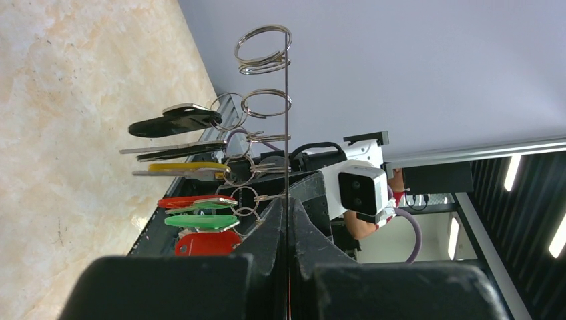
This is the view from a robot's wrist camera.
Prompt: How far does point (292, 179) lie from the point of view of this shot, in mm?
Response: 266 millimeters

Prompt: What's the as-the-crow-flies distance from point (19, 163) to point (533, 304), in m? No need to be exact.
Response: 4.54 meters

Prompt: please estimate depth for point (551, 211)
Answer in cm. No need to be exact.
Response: 280 centimeters

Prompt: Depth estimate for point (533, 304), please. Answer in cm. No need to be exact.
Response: 323 centimeters

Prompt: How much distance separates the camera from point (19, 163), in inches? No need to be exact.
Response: 11 inches

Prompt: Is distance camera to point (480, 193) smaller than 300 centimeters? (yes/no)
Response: no

